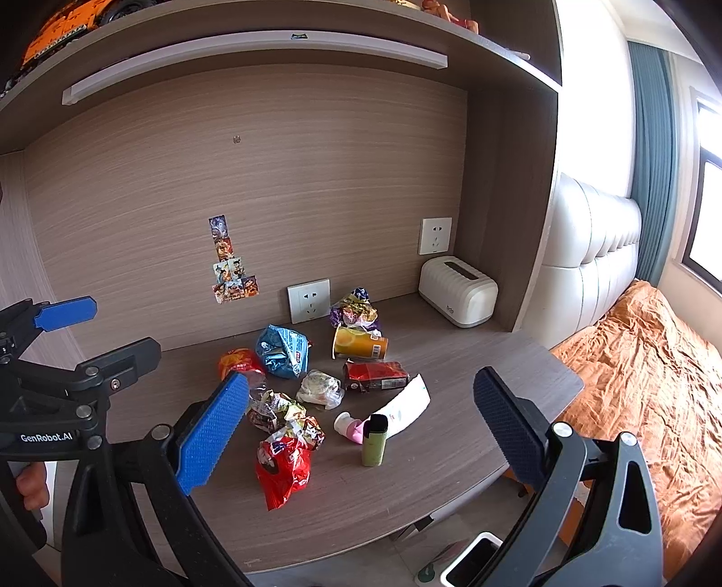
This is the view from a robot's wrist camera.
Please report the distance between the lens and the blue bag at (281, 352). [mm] 408
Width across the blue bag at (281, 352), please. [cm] 8.8
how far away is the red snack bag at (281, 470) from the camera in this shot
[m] 0.242
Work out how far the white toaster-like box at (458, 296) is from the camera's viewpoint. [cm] 52.8
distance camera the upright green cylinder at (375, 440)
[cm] 26.7
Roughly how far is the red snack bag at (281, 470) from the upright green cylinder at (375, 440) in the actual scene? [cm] 10.6
